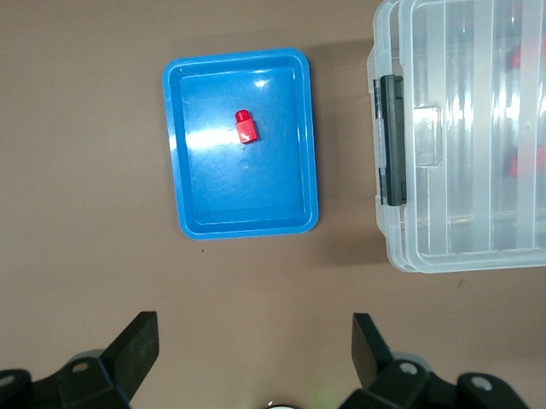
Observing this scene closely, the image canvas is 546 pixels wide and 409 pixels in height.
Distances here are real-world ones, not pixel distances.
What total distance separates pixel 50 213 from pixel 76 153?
135 mm

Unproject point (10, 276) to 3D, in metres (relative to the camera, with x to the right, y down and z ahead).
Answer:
(-0.552, 0.143, 0.683)

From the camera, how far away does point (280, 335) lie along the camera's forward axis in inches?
27.02

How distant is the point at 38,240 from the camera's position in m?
0.670

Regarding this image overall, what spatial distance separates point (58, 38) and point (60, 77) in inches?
2.69

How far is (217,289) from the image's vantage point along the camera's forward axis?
2.215 feet

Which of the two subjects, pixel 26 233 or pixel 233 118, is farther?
pixel 26 233

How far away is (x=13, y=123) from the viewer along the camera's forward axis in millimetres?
637

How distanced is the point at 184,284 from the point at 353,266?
34.4 cm

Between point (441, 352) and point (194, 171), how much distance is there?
2.056 feet

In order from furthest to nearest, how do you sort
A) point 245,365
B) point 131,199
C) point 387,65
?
point 245,365, point 131,199, point 387,65

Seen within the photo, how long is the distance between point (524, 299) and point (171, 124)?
0.774m

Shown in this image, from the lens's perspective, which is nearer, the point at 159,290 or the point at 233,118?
the point at 233,118

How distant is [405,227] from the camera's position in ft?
1.530

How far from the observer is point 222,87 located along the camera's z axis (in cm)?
61.7

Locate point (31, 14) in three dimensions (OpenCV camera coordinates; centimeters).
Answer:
(-45.0, -35.7, 60.7)

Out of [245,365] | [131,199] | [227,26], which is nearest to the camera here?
[227,26]

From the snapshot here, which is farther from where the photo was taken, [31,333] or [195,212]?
[31,333]

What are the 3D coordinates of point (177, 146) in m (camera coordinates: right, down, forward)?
(-0.183, -0.115, 0.612)

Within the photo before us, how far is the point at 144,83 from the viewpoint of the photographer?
620 mm

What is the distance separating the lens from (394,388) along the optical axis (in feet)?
0.311

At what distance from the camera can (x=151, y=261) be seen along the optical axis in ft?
2.199

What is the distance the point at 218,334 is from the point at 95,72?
570 mm
